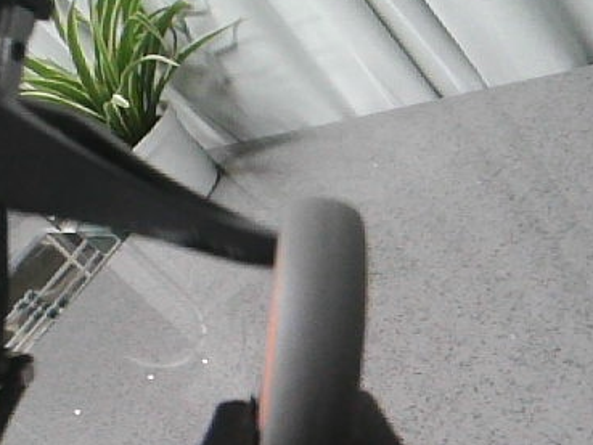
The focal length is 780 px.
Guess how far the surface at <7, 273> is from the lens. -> 8.5 inches
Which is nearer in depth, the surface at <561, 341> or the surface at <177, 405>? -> the surface at <561, 341>
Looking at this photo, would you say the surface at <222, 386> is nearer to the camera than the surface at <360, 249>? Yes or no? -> no
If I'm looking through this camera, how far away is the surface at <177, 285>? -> 39.2 inches
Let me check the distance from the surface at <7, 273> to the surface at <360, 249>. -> 5.8 inches
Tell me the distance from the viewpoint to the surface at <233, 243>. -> 6.5 inches
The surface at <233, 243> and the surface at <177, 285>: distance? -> 33.3 inches
